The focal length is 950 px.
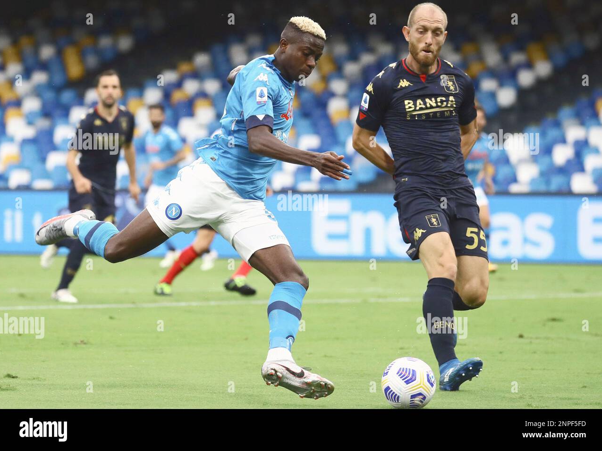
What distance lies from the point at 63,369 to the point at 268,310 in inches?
68.0

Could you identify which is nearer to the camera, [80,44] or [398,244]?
[398,244]

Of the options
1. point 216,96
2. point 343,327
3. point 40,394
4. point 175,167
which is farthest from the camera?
point 216,96

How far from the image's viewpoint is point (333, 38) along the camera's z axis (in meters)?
21.5

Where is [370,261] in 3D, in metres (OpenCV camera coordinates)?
(1.19, 0.61, 16.09)

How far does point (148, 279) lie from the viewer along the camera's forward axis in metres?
12.9

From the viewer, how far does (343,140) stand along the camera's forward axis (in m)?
19.8

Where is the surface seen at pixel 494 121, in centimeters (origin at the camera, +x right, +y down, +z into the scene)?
(417, -224, 2046)

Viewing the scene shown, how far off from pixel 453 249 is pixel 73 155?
17.9 feet

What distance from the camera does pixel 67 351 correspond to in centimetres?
697

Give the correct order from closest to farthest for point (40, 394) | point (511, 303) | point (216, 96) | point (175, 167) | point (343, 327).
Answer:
1. point (40, 394)
2. point (343, 327)
3. point (511, 303)
4. point (175, 167)
5. point (216, 96)

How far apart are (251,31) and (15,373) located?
1650 centimetres

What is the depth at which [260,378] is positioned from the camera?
589 cm

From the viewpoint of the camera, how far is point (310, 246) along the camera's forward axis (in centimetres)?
1631

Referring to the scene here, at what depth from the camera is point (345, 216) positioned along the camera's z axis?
53.0 ft

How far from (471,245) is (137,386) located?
222 cm

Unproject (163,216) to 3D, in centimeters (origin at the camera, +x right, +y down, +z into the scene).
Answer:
(-79, -5, 545)

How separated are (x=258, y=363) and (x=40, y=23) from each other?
17411 millimetres

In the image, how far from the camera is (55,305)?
9.68 meters

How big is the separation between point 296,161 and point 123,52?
1792 centimetres

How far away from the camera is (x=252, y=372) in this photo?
612 centimetres

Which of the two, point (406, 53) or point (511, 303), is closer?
point (511, 303)

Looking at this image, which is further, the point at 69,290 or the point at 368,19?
the point at 368,19
